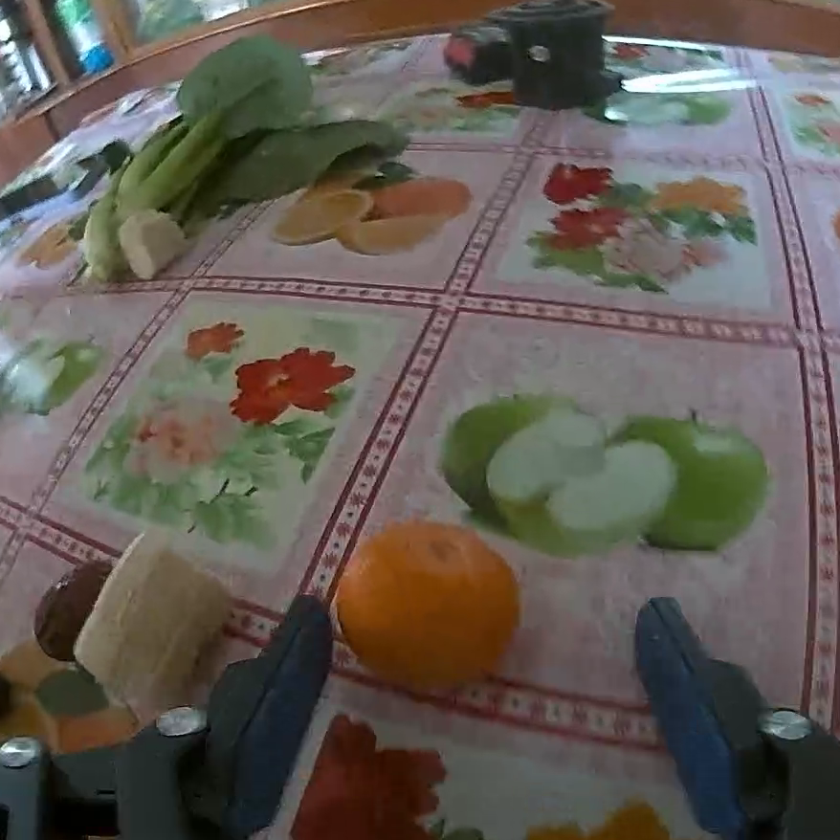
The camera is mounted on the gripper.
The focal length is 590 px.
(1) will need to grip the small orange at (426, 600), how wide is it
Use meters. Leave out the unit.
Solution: 0.035
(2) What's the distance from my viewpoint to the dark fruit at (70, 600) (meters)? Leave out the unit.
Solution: 0.123
